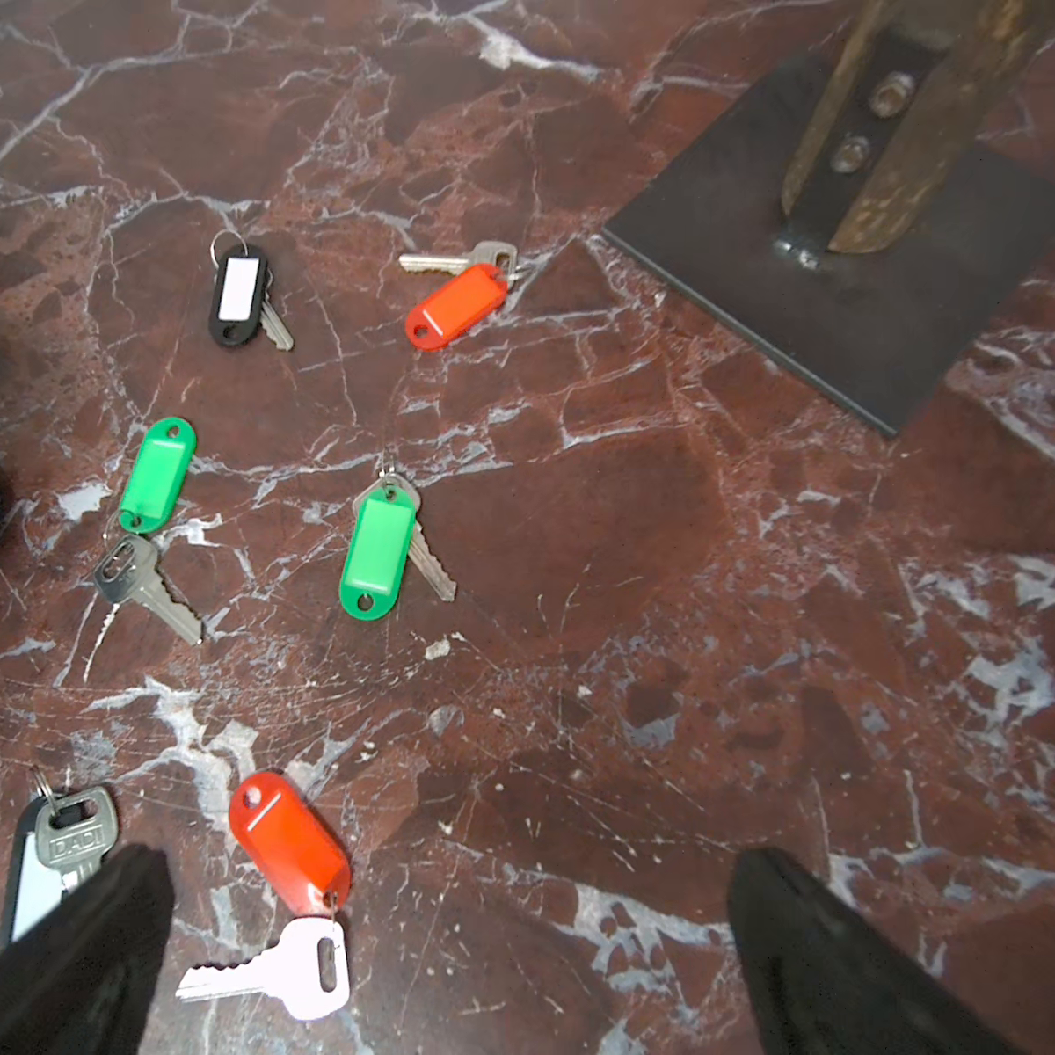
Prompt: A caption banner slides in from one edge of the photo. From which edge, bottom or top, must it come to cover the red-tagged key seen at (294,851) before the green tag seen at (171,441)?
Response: bottom

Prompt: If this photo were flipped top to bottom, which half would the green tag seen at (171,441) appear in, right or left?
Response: left

